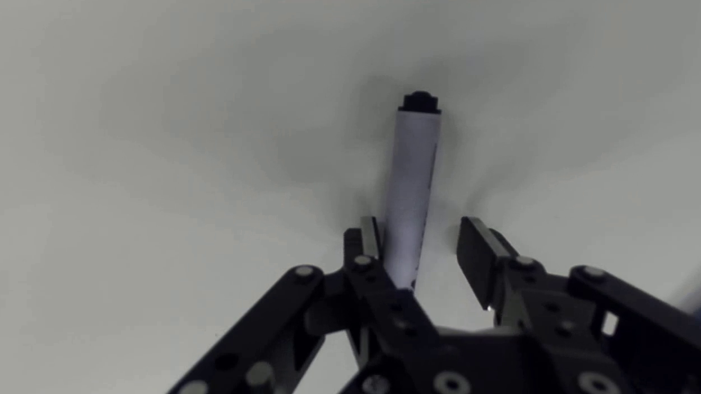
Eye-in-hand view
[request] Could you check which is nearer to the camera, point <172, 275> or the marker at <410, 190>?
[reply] the marker at <410, 190>
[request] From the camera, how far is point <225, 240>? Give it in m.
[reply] 0.171 m
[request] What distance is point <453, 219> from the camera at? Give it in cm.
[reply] 16.7 cm
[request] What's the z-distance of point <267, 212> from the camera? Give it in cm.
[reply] 16.8 cm
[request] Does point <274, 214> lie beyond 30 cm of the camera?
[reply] no
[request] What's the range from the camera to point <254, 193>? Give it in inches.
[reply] 6.5 in
